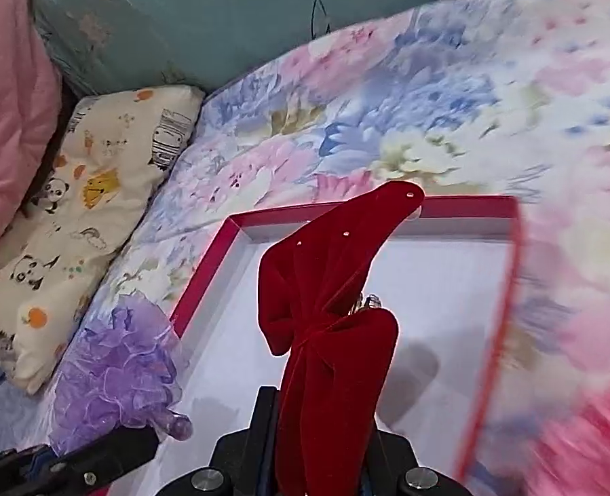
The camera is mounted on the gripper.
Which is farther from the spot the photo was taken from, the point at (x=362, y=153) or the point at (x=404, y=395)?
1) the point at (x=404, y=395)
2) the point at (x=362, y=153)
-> 2) the point at (x=362, y=153)
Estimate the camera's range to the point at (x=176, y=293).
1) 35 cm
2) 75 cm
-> 1) 35 cm
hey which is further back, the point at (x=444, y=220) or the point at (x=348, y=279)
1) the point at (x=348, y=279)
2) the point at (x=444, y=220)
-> 2) the point at (x=444, y=220)
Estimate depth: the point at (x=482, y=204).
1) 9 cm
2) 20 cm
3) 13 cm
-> 2) 20 cm
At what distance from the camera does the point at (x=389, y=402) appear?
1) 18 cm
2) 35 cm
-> 1) 18 cm
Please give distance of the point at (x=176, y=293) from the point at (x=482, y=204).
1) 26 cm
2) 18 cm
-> 1) 26 cm
